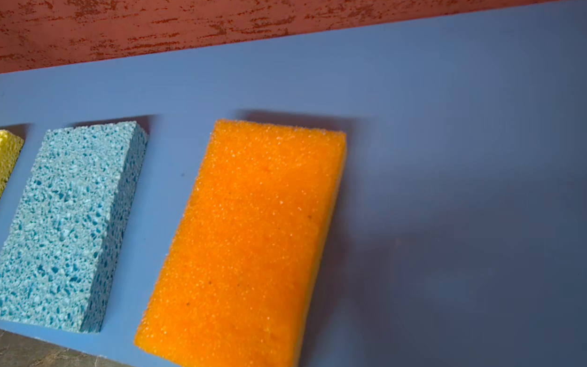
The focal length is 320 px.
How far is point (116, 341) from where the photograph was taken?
147mm

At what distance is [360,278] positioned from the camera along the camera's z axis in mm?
147

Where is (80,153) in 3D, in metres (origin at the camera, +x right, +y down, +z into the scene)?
(-0.137, -0.018, 0.185)

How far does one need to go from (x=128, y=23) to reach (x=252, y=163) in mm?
351

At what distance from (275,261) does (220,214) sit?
1.36 inches

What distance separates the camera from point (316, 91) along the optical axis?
0.643 ft

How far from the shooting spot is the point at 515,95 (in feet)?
0.577

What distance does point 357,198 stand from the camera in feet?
0.538

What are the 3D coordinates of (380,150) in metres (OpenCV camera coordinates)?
(0.042, -0.015, 0.173)

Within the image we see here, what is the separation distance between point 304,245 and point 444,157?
3.20 inches

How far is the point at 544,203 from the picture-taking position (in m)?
0.152

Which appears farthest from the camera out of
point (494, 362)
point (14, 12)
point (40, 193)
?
point (14, 12)

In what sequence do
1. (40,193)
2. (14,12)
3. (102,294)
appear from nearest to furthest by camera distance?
(102,294) → (40,193) → (14,12)

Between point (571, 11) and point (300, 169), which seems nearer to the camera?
point (300, 169)

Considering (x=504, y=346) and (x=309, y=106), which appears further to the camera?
(x=309, y=106)

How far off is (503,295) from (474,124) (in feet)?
0.248

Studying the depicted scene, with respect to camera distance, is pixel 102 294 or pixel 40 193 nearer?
pixel 102 294

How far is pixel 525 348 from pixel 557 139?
8.7 centimetres

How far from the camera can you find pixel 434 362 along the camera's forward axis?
0.427 ft

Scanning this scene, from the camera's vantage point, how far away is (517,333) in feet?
0.433

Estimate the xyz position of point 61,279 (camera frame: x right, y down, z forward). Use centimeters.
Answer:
(-12.6, 4.8, 15.0)

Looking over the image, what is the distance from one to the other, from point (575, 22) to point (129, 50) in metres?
0.449

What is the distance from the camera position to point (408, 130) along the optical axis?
176mm
